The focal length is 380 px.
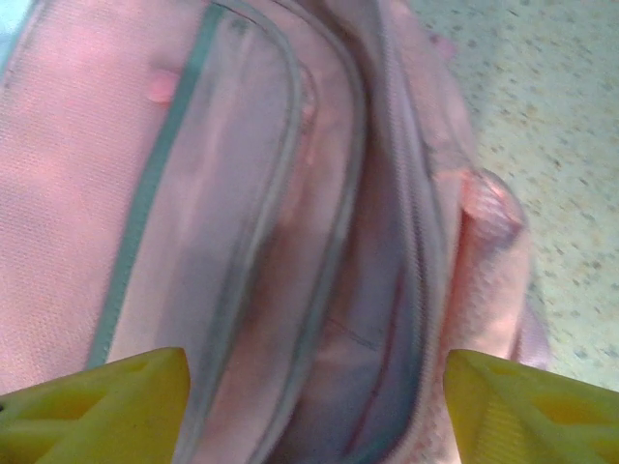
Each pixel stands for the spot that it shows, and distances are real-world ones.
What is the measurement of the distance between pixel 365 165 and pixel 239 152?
49mm

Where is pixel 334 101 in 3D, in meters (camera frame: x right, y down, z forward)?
(0.009, -0.050, 0.144)

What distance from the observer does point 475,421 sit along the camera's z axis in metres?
0.077

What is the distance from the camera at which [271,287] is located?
0.141 metres

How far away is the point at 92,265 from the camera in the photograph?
159 mm

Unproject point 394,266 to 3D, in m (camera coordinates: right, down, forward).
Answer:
(0.029, 0.012, 0.131)

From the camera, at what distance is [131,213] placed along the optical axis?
155 mm

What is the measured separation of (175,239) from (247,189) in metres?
0.035

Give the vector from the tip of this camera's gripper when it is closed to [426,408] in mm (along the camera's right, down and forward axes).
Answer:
(33, 17, 15)

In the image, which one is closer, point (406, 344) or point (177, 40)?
point (406, 344)

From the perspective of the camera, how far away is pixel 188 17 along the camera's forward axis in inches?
5.61

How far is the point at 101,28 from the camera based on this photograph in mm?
148

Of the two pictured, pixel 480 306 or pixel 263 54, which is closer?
pixel 480 306

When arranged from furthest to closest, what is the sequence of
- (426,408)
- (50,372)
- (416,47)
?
(50,372) → (416,47) → (426,408)

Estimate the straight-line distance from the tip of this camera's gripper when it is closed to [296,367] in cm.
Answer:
4.8

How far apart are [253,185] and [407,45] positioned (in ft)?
0.241

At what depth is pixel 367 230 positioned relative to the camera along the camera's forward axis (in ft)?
0.459

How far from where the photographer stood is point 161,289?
0.496 ft

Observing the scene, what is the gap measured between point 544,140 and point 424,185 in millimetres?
104

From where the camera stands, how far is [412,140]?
0.119 m

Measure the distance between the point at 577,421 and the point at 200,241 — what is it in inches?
4.94

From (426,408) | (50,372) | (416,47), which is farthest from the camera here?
(50,372)

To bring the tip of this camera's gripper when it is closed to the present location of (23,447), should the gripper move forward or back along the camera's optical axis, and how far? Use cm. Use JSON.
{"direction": "back", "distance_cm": 3.4}

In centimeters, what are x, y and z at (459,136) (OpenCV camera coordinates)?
(5.3, -3.3, 13.2)

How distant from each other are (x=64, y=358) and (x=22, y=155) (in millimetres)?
91

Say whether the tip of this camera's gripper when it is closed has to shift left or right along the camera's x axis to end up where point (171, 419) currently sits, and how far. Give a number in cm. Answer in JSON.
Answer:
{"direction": "left", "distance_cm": 3.3}
